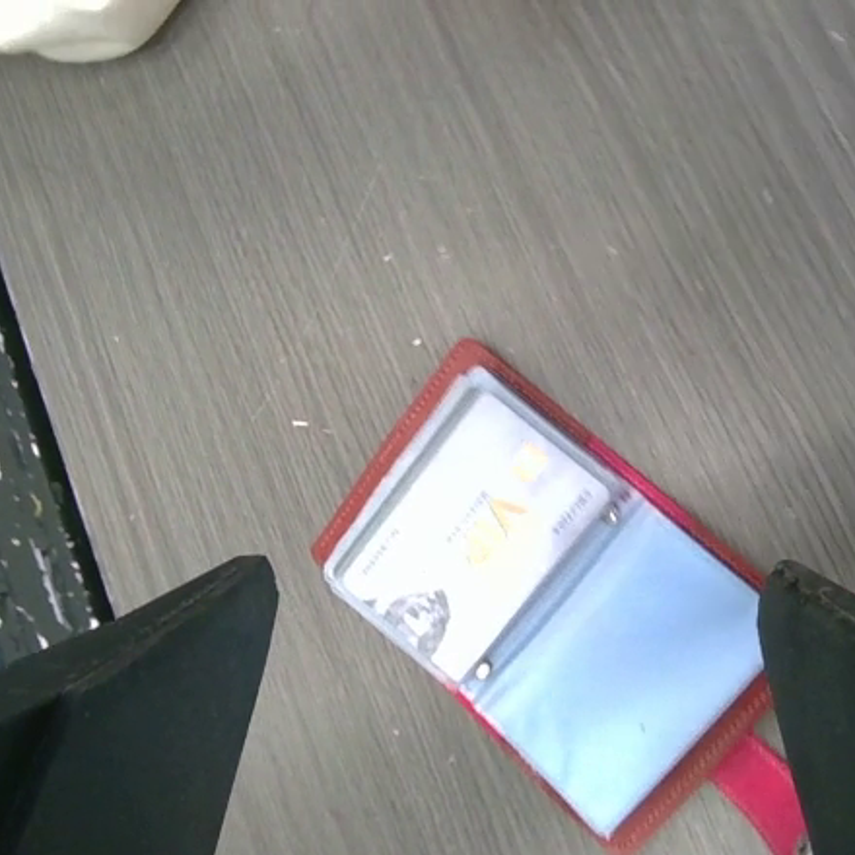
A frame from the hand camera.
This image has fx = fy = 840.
How far the fingers are from the red cover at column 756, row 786? Roughly is fine. Answer in a sentence. Right now, the red cover is 16 centimeters from the gripper tips.
What's the forward offset of the silver VIP card from the fingertips along the tool axis? Roughly is fine. Answer in a sentence. The remaining forward travel before the fingers are even with the silver VIP card is 9 centimeters.
